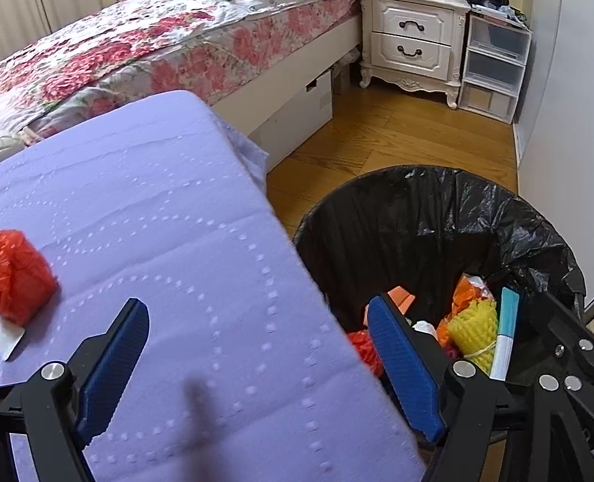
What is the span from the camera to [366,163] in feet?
4.018

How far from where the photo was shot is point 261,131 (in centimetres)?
105.4

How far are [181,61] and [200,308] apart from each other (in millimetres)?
659

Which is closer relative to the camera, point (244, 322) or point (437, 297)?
point (244, 322)

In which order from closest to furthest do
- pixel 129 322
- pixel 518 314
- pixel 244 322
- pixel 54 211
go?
pixel 129 322 < pixel 244 322 < pixel 54 211 < pixel 518 314

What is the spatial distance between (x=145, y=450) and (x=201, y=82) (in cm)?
76.4

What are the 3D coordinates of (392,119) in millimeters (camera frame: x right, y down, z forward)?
(456, -550, 1420)

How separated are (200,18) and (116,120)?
558mm

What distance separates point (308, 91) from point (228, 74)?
51.5 cm

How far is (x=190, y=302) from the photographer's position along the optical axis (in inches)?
6.04

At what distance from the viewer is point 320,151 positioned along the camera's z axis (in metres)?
1.286

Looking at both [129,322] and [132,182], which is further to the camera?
[132,182]

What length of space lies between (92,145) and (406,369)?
315 mm

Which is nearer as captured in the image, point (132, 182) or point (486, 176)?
point (132, 182)

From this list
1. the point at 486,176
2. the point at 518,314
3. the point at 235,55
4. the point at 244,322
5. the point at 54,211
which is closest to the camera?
the point at 244,322

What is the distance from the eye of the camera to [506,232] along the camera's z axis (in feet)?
0.959

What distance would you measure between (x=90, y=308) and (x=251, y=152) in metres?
0.281

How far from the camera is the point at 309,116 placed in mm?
1273

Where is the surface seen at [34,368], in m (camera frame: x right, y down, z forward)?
(-0.137, 0.073, 0.126)

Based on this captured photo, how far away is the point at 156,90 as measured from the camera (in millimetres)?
588

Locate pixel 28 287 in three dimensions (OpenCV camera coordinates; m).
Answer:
(-0.147, 0.029, 0.138)

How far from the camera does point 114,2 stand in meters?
2.138

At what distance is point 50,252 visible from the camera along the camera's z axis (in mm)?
179
